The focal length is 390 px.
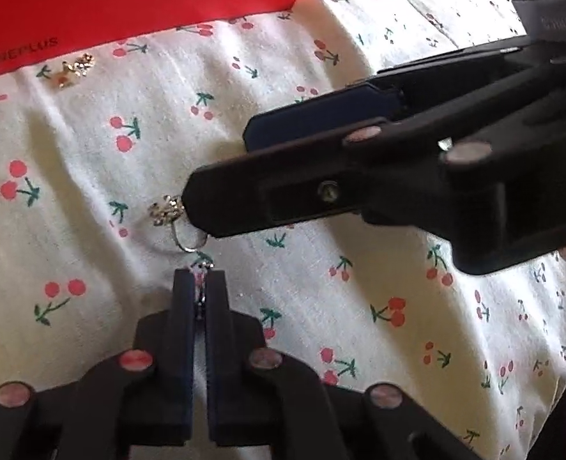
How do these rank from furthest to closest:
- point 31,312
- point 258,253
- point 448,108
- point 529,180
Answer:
point 258,253 > point 31,312 > point 448,108 > point 529,180

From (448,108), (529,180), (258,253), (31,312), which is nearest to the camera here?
(529,180)

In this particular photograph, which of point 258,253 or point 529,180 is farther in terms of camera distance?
point 258,253

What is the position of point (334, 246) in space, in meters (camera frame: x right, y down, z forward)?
(0.021, 0.007, 0.157)

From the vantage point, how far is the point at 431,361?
0.508 feet

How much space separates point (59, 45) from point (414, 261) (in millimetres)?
167

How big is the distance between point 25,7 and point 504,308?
0.254m

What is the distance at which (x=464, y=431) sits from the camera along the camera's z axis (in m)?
0.148

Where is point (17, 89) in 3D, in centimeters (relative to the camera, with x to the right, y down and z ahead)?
(-9.7, -5.1, 11.4)

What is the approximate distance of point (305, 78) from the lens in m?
0.176

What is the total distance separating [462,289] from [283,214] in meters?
0.111

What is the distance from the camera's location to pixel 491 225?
0.174ft

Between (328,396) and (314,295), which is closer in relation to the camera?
(328,396)

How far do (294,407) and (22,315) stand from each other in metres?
0.083

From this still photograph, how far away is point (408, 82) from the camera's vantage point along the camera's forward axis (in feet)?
0.441

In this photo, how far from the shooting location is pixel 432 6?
10.83 inches

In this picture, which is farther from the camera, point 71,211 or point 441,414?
point 441,414

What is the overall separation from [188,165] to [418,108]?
0.089 m

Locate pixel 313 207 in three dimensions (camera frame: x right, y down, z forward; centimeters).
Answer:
(0.7, -0.5, 8.6)

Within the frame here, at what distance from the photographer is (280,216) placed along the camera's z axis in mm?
90

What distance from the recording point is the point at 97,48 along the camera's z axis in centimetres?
13.6

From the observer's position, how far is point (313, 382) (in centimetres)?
7.8

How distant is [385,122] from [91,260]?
0.307ft
